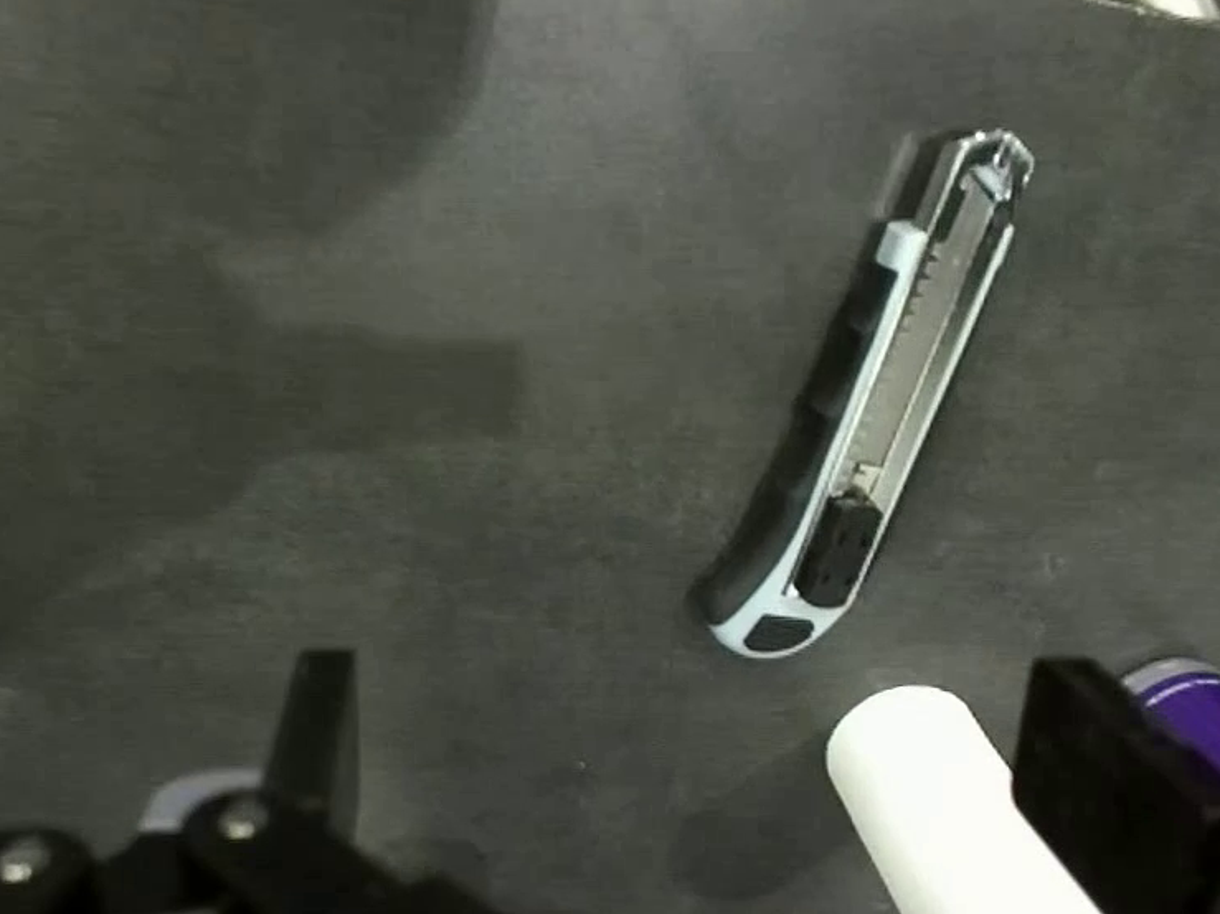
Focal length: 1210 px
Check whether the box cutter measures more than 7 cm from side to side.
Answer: No
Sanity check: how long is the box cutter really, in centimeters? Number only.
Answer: 16.0
